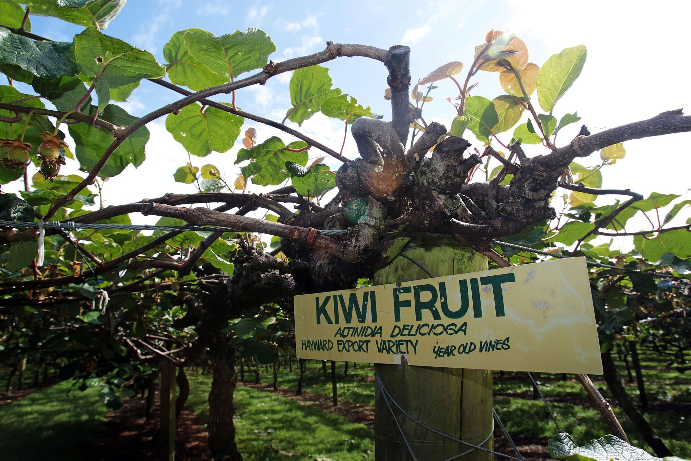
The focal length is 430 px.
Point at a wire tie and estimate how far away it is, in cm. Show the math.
Location: (40, 243)
Opposite edges: (39, 266), (42, 218)
Apparent span = sqrt((42 - 39)^2 + (266 - 218)^2) = 48 px
True span ≈ 7.6 cm
Distance from the camera = focal length * true span / apparent span = 430 * 7.6 / 48 = 68.1 cm
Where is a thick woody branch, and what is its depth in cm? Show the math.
Location: (251, 226)
Opposite edges: (143, 205), (355, 255)
Apparent span = sqrt((355 - 143)^2 + (255 - 205)^2) = 218 px
True span ≈ 34.4 cm
Distance from the camera = focal length * true span / apparent span = 430 * 34.4 / 218 = 67.9 cm
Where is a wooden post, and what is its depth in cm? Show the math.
Location: (432, 383)
Opposite edges: (432, 246), (432, 458)
Apparent span = 458 - 246 = 212 px
True span ≈ 34.0 cm
Distance from the camera = focal length * true span / apparent span = 430 * 34.0 / 212 = 69.0 cm
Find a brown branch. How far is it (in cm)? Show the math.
Location: (222, 89)
Opposite edges: (45, 213), (382, 50)
Apparent span = sqrt((382 - 45)^2 + (213 - 50)^2) = 374 px
True span ≈ 56.9 cm
Distance from the camera = focal length * true span / apparent span = 430 * 56.9 / 374 = 65.4 cm
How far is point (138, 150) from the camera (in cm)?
91.0
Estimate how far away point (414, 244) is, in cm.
74.5
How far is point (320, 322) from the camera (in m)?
0.804
